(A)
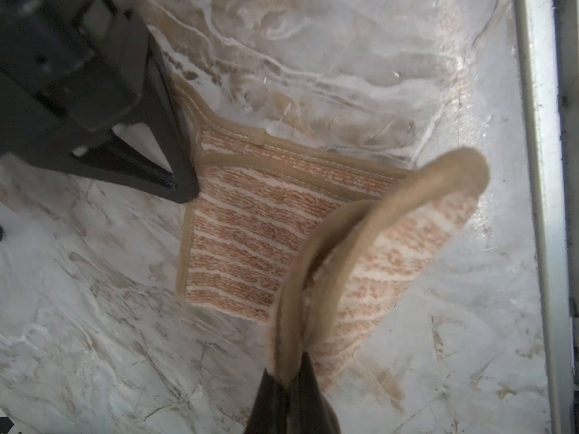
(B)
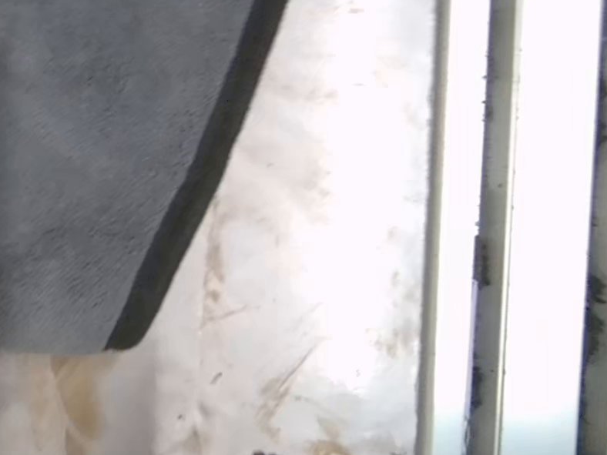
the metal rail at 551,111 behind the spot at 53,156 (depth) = 3.6 centimeters
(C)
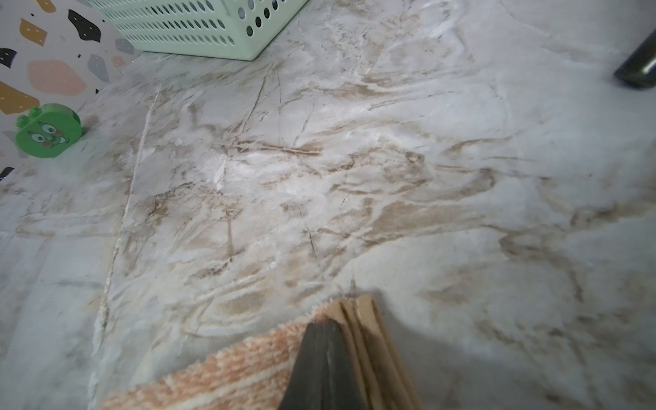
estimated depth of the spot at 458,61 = 15.7 centimeters
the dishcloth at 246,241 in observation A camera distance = 17.1 centimeters
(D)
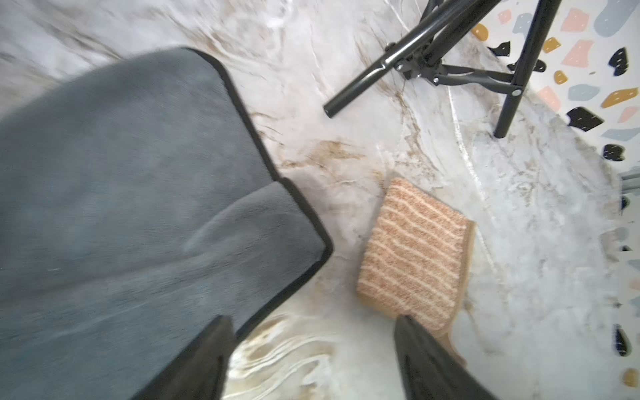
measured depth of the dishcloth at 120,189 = 18.2 centimeters
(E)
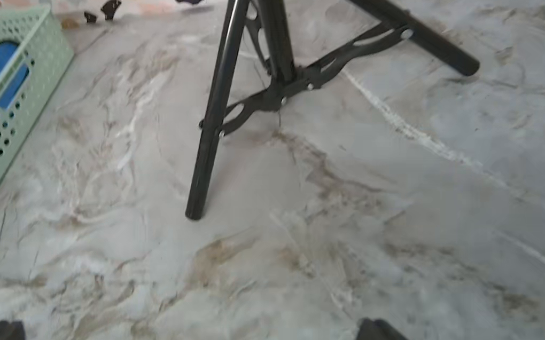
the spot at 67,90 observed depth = 45.9 centimeters
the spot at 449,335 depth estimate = 26.3 centimeters
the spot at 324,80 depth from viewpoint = 35.2 centimeters
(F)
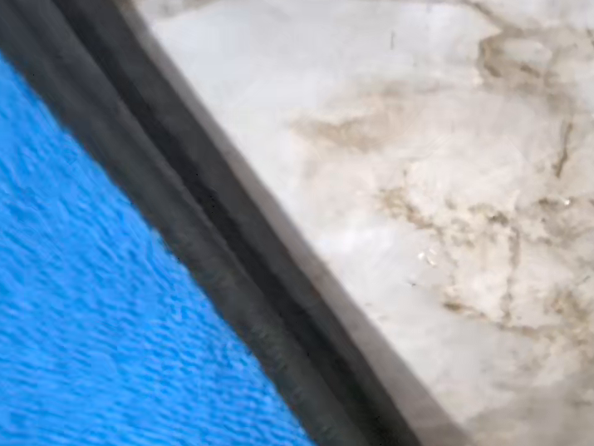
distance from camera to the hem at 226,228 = 12.1 centimeters
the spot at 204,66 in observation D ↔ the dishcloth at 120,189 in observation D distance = 13.2 centimeters
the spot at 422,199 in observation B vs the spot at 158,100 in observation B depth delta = 2.3 centimeters
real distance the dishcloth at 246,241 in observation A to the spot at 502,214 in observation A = 15.2 centimeters
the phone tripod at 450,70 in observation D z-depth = 29.3 centimeters
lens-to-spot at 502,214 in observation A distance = 13.2 centimeters
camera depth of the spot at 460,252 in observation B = 16.8 centimeters
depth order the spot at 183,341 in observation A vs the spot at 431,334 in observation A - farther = The spot at 183,341 in observation A
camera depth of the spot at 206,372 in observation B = 15.2 centimeters
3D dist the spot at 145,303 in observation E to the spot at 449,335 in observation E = 21.7 centimeters
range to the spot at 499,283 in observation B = 17.2 centimeters
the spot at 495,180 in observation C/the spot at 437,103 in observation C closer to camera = The spot at 495,180 in observation C
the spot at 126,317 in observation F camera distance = 12.1 centimeters
